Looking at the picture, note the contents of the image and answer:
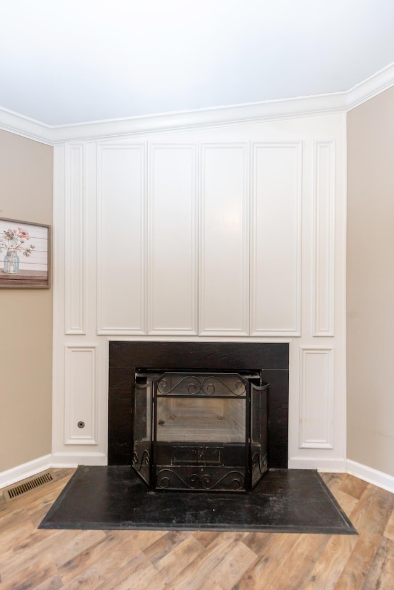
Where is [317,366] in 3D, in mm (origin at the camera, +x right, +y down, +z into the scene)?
(901, 534, 2162)

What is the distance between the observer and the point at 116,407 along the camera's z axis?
2.17m

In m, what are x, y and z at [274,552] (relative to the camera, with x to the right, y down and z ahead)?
(0.39, 1.30, 1.46)

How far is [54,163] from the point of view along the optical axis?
2.22 m

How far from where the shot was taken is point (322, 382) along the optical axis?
2158 mm

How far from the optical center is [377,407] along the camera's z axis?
1994mm

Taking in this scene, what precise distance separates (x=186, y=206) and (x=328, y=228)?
106 centimetres

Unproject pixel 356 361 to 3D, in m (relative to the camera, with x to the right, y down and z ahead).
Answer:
(1.15, 0.48, 2.10)

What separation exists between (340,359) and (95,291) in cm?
191

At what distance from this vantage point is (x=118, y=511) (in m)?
1.72

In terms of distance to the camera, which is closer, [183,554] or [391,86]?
[183,554]

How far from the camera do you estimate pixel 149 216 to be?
2.18 meters

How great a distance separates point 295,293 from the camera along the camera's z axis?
2.14 m

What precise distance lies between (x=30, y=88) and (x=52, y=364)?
189 cm

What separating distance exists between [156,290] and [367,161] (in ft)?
5.76

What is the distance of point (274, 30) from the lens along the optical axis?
1508 millimetres

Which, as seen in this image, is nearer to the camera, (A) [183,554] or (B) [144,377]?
(A) [183,554]

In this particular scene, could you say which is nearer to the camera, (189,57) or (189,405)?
(189,57)

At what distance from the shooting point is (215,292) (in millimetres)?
2154

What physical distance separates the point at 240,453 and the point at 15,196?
7.89 ft

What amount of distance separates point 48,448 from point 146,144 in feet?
7.91
